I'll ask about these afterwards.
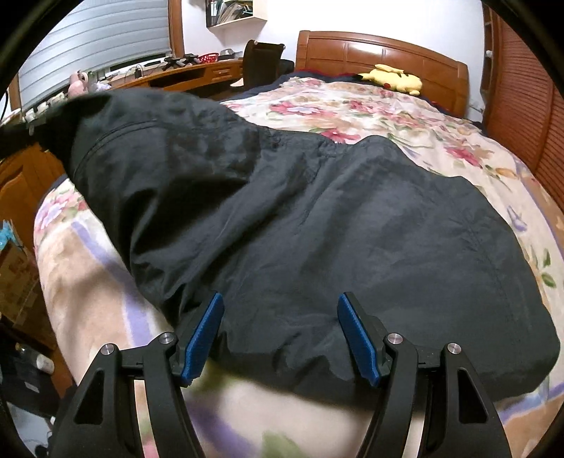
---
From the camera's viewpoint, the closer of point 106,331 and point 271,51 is point 106,331.
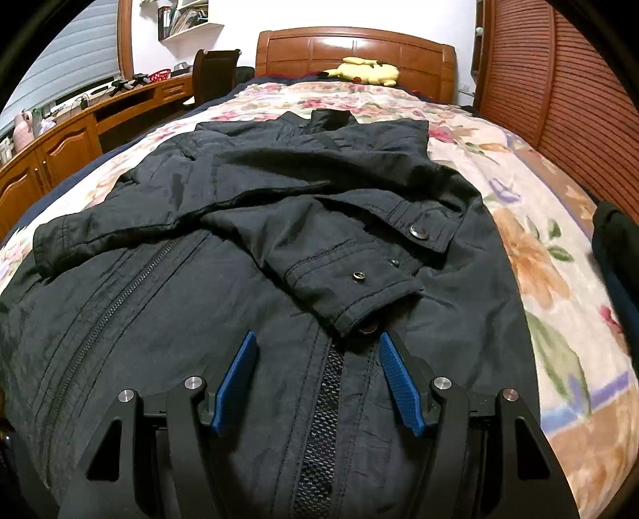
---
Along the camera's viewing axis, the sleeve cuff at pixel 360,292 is 0.115 m out.
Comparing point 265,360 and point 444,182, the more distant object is point 444,182.
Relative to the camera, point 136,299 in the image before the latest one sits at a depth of 0.181 m.
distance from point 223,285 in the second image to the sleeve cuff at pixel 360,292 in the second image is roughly 0.074 m
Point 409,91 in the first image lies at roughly 1.106 m from the camera.
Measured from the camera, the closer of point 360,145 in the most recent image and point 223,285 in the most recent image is point 223,285 in the most recent image.
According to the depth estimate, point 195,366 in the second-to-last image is 0.069 m from the camera.
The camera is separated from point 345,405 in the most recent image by 0.091 m.
